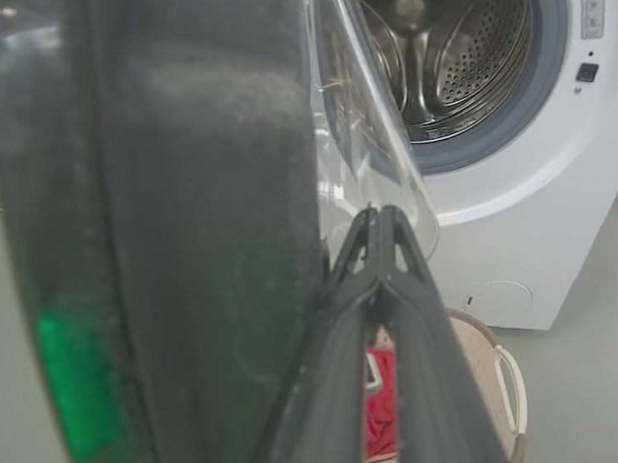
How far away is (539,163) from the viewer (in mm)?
520

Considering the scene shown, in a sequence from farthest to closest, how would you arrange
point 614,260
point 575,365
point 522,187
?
point 614,260
point 575,365
point 522,187

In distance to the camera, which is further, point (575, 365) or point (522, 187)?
point (575, 365)

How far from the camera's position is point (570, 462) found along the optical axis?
0.56m

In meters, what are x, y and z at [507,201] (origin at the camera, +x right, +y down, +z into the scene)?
(0.283, -0.041, 0.552)

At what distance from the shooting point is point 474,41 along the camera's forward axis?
75.4 cm

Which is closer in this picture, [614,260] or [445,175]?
[445,175]

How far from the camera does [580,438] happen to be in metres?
0.58

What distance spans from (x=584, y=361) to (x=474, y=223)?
1.201 feet

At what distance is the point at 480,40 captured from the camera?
0.75m

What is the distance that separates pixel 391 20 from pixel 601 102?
0.48m

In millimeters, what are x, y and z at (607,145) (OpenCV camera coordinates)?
(388, -111, 469)

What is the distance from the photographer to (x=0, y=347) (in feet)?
2.55

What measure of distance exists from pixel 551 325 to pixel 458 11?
0.63 m

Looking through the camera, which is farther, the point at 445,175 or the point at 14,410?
the point at 14,410

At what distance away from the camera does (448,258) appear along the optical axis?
0.63m

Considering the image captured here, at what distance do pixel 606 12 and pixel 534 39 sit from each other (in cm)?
8.4

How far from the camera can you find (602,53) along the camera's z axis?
1.379 ft

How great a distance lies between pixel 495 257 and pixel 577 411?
0.29 m

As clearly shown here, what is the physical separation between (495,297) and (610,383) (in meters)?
0.26

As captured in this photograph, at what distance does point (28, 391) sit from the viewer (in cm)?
70.5

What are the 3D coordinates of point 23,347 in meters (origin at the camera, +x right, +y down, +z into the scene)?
(-0.461, 0.189, 0.774)

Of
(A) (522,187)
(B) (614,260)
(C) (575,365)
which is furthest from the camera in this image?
(B) (614,260)
